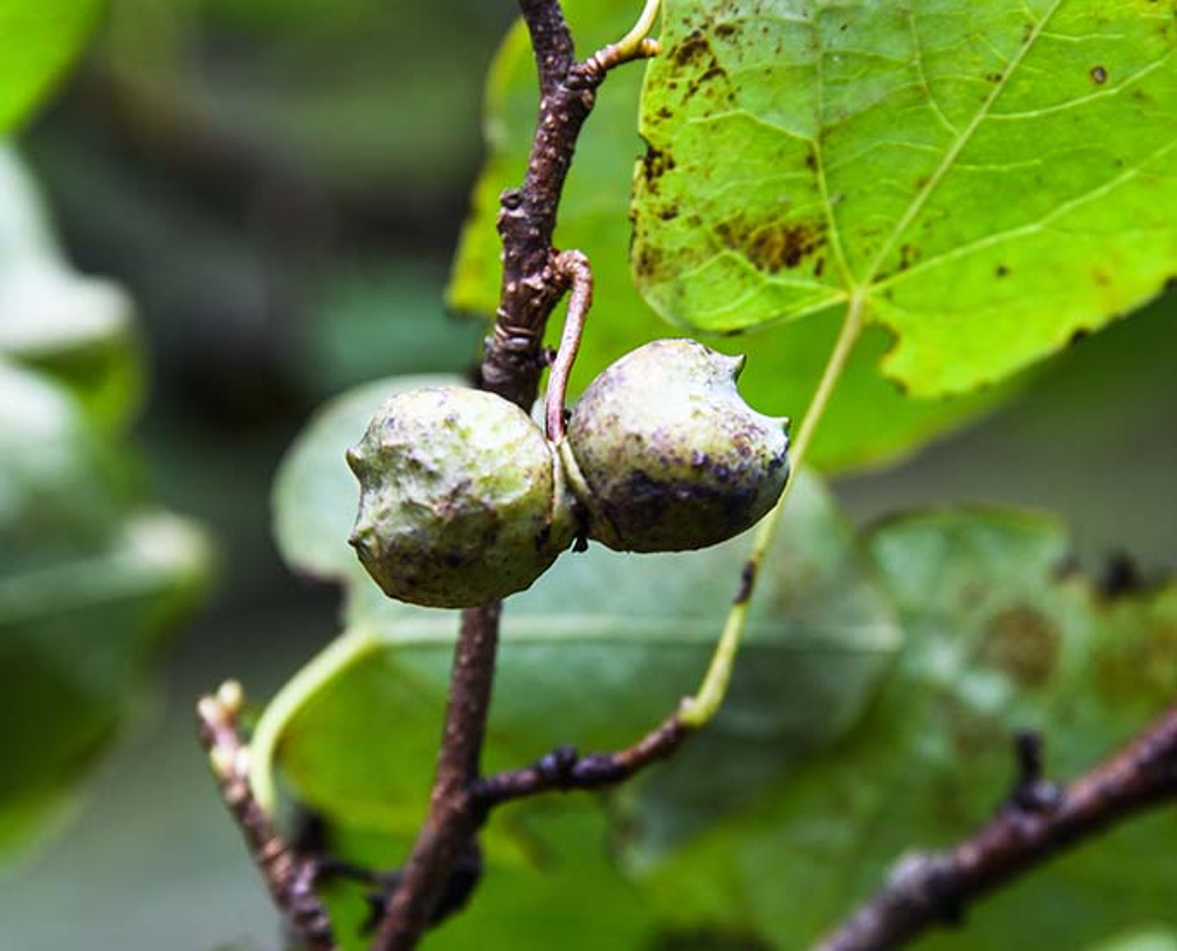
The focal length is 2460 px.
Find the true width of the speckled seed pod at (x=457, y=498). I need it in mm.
Around 14 mm.
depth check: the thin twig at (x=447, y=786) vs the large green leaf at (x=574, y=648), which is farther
The large green leaf.
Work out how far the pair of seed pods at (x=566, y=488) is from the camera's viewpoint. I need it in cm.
Around 14.7 cm.
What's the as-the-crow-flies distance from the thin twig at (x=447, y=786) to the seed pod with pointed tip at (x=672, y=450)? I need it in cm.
Around 3.8 cm.
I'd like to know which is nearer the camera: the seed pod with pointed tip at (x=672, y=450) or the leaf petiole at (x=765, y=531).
The seed pod with pointed tip.
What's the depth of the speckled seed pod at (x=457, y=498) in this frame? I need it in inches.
Around 5.6 in.
